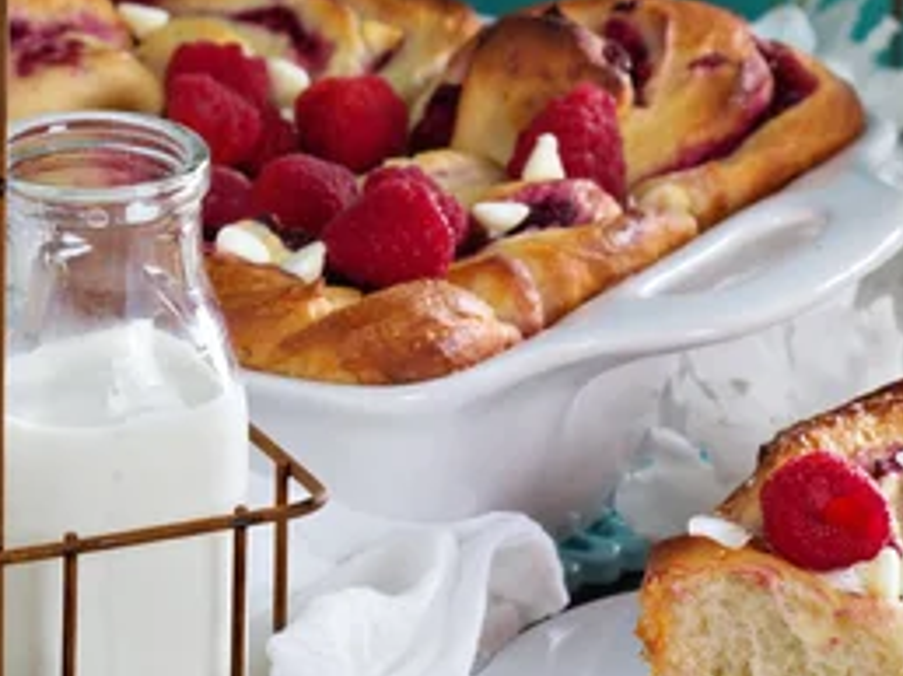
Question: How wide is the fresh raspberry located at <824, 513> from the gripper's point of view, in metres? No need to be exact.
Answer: about 0.02 metres

